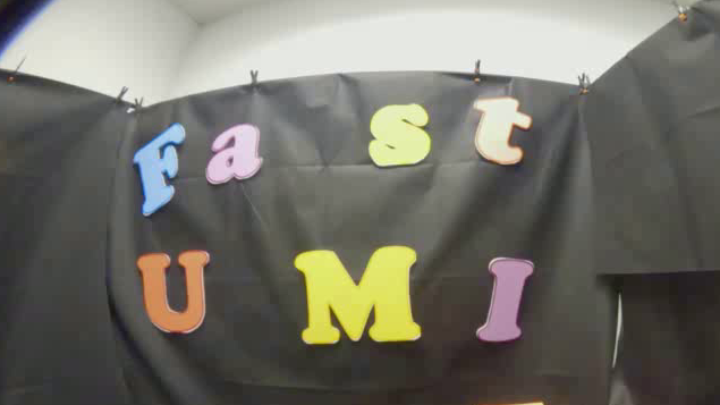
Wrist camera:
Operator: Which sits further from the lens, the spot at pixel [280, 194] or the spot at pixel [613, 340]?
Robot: the spot at pixel [280, 194]
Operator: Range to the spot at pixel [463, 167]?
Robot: 108.4 cm
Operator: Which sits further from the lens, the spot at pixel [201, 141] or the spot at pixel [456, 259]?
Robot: the spot at pixel [201, 141]
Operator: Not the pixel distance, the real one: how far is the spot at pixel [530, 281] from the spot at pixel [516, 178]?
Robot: 37.2 cm
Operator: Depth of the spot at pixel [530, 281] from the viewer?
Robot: 97.5 cm
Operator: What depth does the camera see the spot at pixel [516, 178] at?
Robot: 106.0 cm
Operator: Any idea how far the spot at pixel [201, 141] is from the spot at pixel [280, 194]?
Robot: 44.6 cm
